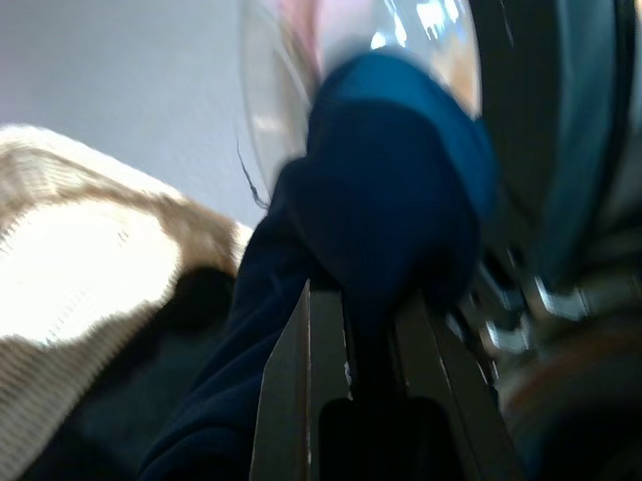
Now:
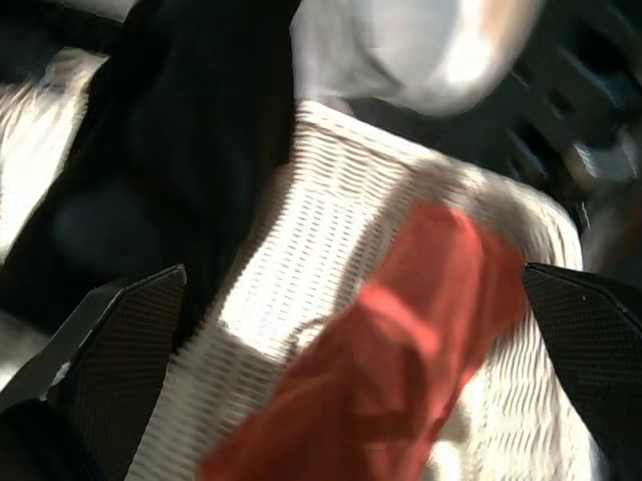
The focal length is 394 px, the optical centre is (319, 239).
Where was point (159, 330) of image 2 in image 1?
on the gripper
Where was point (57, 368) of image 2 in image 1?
on the gripper
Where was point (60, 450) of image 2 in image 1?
on the gripper
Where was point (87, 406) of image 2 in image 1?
on the gripper
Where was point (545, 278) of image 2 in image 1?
on the gripper
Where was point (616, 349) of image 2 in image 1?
on the gripper
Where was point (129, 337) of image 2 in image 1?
on the gripper
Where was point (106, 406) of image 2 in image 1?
on the gripper
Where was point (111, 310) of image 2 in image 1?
on the gripper
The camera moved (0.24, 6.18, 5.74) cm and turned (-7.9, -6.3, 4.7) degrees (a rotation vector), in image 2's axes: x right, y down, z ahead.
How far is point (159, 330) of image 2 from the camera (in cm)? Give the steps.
Match in image 1: it moves with the camera, so can't triangulate
Depth by eye: about 9.2 cm
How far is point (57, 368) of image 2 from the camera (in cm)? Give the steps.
Match in image 1: it moves with the camera, so can't triangulate
Depth by eye: about 6.1 cm
